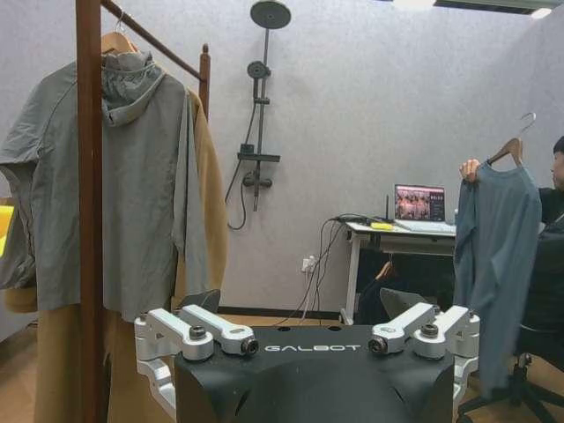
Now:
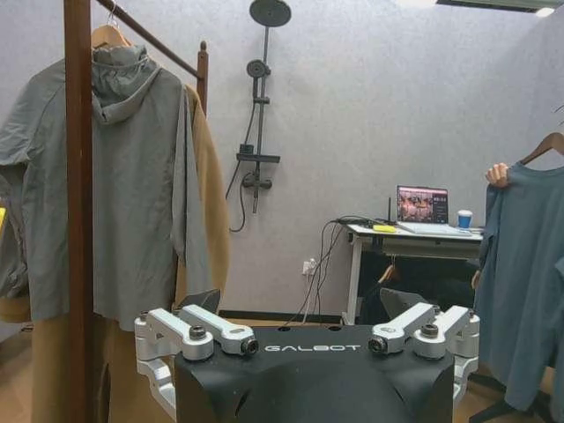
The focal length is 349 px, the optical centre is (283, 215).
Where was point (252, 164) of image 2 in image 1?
[253, 163]
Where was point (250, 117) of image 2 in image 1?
[251, 117]
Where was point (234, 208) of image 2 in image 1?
[235, 206]
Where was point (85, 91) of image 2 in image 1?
[95, 94]
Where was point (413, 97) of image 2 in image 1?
[411, 97]
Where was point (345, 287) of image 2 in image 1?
[344, 284]
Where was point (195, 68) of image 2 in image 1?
[197, 70]
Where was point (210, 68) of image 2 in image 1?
[211, 70]
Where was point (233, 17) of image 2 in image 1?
[234, 19]
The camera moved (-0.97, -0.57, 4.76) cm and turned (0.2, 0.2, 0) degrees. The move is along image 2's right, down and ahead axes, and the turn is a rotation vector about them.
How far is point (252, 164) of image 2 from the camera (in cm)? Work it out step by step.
In image 1: (253, 163)
Lens distortion: small
With the camera's turn undone = (253, 163) rotated by (-0.2, -0.2, 0) degrees = (252, 164)
Shift in x = 252 - 252 = 0 px, too small to triangulate
Estimated depth ≈ 228.1 cm
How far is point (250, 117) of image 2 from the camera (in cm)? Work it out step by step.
In image 1: (251, 117)
Lens distortion: small
With the camera's turn undone = (251, 117) rotated by (-0.2, -0.2, 0) degrees = (250, 118)
Shift in y = 118 - 117 = 1 px, too small to triangulate
Estimated depth ≈ 225.2 cm
